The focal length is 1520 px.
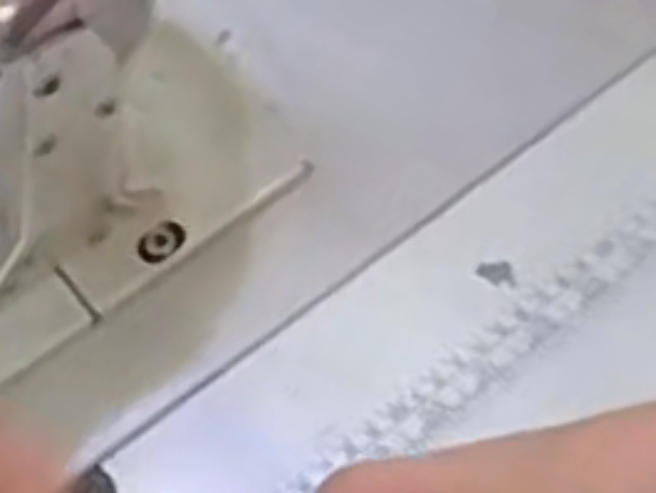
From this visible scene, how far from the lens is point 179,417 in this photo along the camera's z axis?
0.513m

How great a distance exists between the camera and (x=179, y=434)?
510mm

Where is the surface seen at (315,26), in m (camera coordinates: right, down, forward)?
(-0.005, -0.084, 0.587)

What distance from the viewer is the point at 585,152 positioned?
1.888ft

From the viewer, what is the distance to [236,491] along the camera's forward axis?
0.504 meters

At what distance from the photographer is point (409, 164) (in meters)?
0.574

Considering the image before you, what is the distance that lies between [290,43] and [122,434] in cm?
16.8

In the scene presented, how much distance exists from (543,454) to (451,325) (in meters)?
0.152

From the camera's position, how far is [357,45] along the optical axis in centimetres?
58.8

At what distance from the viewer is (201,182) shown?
1.788ft

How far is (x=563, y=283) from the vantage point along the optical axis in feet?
1.807

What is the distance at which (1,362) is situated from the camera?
50.4 cm

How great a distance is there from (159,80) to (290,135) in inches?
2.11

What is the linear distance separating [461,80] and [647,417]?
21.8 centimetres

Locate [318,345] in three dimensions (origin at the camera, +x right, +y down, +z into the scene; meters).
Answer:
(-0.004, 0.034, 0.525)

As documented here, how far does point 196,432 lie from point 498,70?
0.190 meters

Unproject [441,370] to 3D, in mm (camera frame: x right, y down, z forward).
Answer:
(39, 43, 528)

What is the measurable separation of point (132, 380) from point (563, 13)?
0.764 feet
